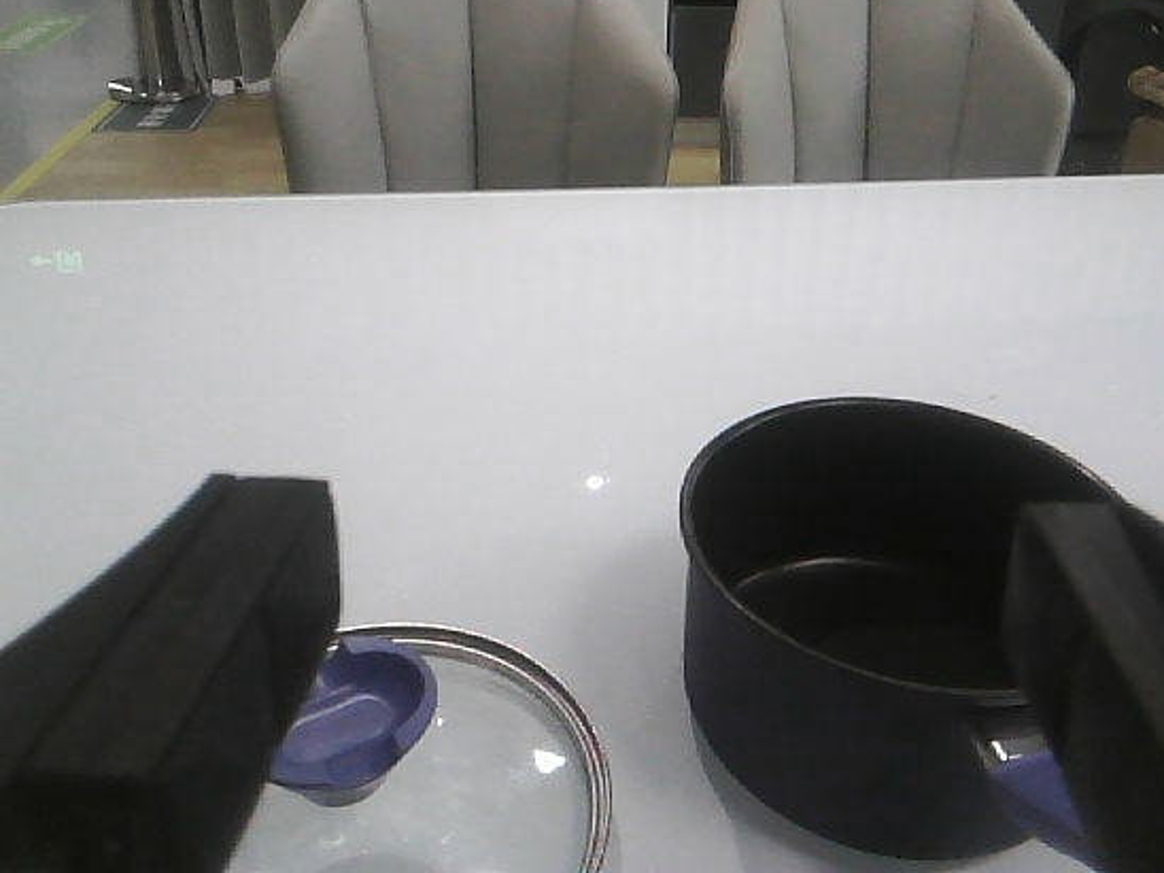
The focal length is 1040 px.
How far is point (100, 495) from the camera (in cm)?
50.9
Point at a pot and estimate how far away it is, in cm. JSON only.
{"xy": [846, 523], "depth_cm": 47.5}
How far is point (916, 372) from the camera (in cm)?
66.0
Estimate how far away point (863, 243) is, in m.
0.848
